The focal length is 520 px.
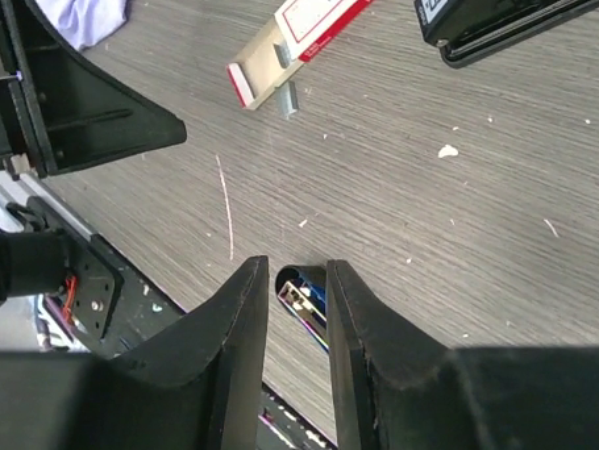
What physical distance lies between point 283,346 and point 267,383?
0.031m

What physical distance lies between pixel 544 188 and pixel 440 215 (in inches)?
2.13

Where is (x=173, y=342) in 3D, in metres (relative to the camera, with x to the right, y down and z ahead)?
(-0.021, 0.019, 0.085)

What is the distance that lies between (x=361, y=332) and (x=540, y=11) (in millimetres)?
212

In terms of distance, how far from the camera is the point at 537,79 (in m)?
0.243

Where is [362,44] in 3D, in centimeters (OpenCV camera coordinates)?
(3.8, -10.9, 30.6)

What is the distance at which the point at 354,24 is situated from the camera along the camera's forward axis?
1.015 feet

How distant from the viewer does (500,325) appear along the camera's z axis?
0.257 m

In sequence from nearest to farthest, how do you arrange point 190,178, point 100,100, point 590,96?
point 590,96 → point 100,100 → point 190,178

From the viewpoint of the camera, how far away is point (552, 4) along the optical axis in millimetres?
231

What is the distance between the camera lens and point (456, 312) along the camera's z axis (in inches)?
10.71

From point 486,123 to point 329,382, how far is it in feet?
0.592

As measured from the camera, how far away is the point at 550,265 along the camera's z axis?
0.242 m

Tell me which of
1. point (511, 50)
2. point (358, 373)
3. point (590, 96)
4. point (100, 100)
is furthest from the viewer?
point (100, 100)

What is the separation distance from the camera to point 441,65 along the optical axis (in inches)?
10.80

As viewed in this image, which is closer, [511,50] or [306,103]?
[511,50]

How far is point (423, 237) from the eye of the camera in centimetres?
28.3

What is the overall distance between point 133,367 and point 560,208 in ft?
0.730

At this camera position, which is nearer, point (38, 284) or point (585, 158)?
point (585, 158)

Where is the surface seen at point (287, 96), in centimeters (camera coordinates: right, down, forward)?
(-0.8, -8.6, 34.3)

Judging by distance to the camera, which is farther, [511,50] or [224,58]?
[224,58]

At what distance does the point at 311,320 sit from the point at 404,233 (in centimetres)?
7.3

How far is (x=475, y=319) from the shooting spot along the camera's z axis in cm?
26.5
